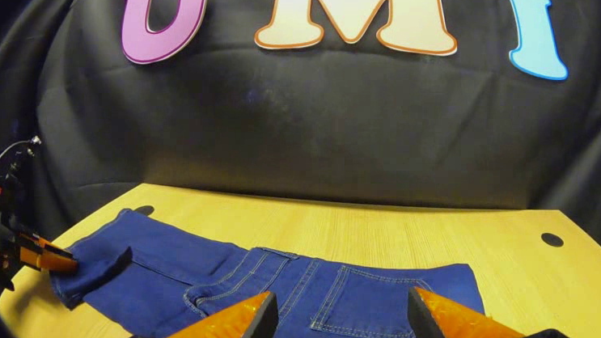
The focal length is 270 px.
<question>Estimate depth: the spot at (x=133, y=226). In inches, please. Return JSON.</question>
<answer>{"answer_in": 16.2}</answer>
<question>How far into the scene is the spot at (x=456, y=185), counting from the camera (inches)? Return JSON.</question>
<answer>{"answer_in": 18.0}</answer>
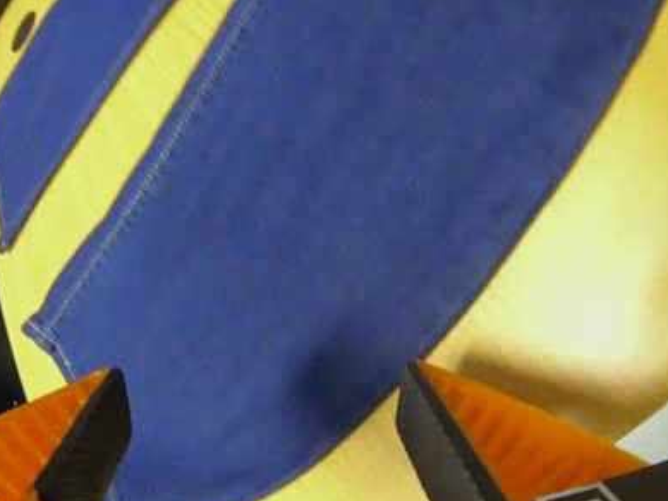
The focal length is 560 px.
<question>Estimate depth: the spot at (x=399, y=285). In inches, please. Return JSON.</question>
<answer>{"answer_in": 7.4}</answer>
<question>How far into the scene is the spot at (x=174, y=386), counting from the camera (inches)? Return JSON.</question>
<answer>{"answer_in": 9.4}</answer>
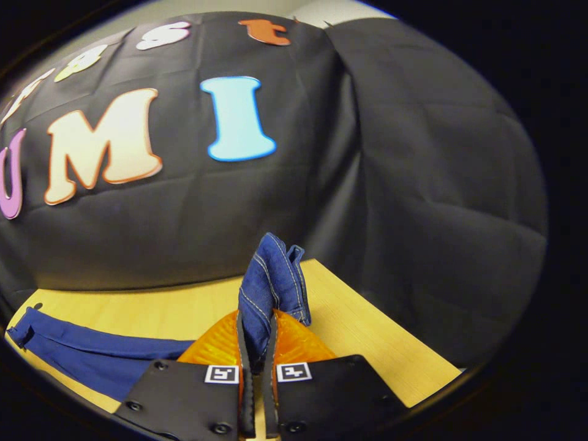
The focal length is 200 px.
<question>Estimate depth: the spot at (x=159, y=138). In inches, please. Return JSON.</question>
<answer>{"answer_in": 13.5}</answer>
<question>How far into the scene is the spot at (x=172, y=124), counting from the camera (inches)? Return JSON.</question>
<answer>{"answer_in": 13.7}</answer>
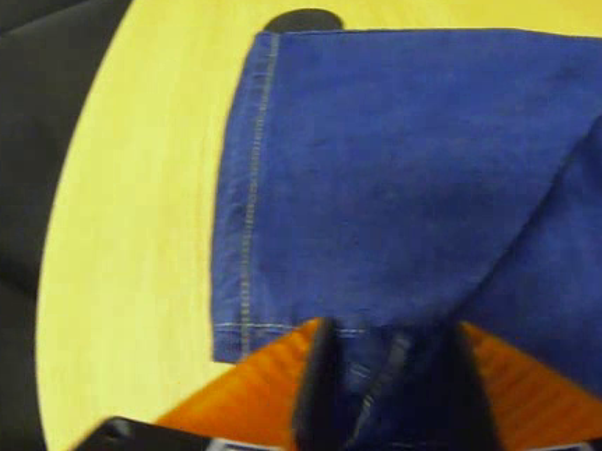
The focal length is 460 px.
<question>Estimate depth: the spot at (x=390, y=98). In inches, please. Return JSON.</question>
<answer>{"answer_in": 8.5}</answer>
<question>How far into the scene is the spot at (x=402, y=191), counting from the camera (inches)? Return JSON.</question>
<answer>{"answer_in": 7.4}</answer>
